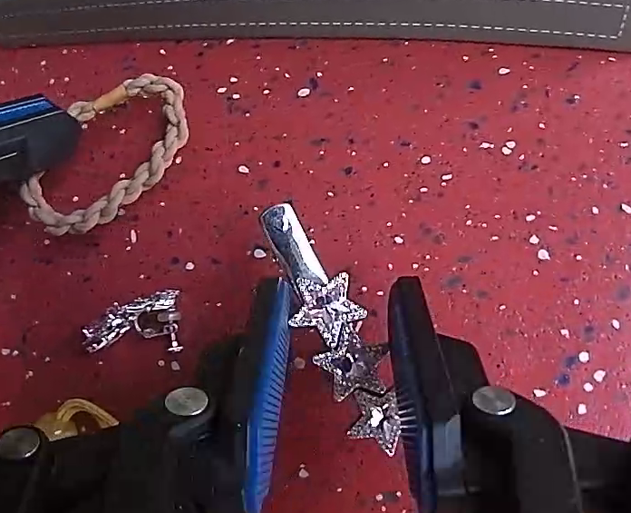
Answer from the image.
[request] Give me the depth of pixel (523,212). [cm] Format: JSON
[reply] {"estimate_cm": 15.2}
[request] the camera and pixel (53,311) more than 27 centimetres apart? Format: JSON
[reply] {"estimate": false}
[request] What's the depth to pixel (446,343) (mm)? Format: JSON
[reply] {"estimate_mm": 92}
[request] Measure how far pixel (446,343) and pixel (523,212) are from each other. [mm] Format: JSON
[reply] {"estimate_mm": 75}
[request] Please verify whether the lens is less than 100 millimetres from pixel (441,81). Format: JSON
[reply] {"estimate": false}
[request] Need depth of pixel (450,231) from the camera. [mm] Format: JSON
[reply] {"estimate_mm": 155}
